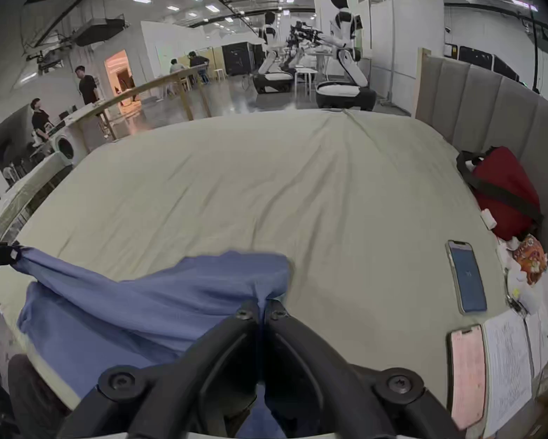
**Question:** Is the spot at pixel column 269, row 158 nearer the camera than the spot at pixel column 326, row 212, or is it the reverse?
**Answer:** The spot at pixel column 326, row 212

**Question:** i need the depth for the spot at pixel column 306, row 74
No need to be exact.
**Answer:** 260cm

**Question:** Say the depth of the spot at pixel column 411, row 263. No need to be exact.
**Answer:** 27cm

